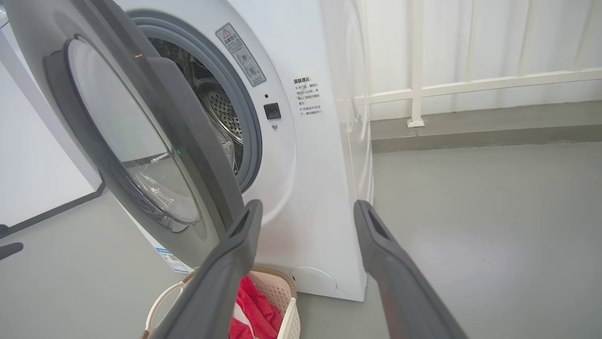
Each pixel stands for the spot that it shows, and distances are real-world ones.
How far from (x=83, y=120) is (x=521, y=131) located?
1359 mm

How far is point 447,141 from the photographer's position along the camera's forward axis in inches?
37.71

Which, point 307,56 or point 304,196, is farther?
point 304,196

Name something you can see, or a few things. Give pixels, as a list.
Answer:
- drum [217,108]

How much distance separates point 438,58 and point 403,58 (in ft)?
0.460

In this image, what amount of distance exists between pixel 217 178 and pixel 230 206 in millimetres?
32

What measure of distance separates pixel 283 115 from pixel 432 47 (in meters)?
0.939

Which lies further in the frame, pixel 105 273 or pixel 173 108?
pixel 105 273

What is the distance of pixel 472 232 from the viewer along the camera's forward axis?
62.0 cm

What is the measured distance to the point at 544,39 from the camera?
801 mm

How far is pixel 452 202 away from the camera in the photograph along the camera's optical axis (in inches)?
28.86

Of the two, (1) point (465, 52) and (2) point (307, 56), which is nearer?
(2) point (307, 56)

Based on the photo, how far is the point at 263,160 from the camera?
392 millimetres

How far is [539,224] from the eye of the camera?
1.923 feet

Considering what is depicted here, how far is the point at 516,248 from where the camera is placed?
549 mm

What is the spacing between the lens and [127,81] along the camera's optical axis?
16.3 cm

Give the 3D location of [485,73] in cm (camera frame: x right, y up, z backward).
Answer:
(78.0, 39.7, -92.5)

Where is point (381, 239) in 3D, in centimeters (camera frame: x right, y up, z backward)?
(2.7, -2.3, -7.5)
